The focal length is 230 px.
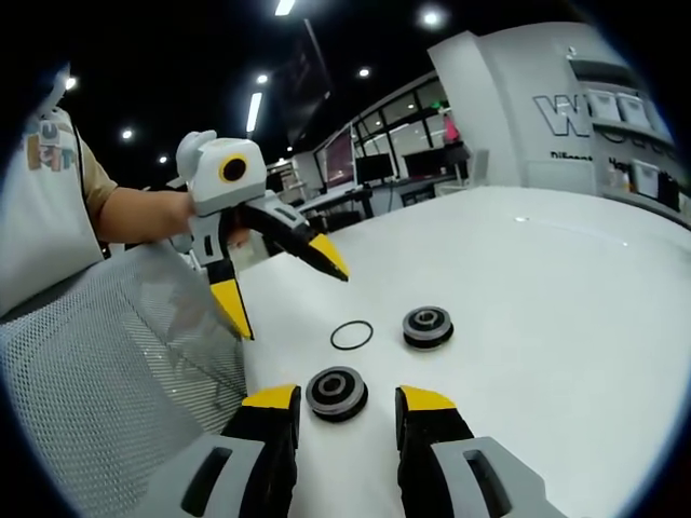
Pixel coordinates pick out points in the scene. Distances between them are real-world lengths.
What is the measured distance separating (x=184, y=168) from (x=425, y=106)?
373.1cm

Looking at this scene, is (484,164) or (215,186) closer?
(215,186)

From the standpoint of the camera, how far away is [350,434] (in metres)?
0.123

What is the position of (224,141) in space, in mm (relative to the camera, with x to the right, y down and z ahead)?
(-116, -124, 165)

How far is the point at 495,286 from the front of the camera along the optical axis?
0.738ft

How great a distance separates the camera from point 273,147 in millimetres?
4039

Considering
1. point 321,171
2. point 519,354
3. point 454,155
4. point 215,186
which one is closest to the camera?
point 519,354

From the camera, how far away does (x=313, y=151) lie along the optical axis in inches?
181.70

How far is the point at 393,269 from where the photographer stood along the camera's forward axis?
342 mm

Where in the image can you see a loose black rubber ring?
(351, 336)

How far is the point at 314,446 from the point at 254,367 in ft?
0.389

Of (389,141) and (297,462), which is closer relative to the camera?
(297,462)

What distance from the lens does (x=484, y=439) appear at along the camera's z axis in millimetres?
47

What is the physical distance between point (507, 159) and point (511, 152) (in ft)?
0.260

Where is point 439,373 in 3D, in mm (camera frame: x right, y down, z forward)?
(68, 74, 150)

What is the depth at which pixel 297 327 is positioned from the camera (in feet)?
0.858

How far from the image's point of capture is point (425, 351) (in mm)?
176

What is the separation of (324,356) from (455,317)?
0.131m
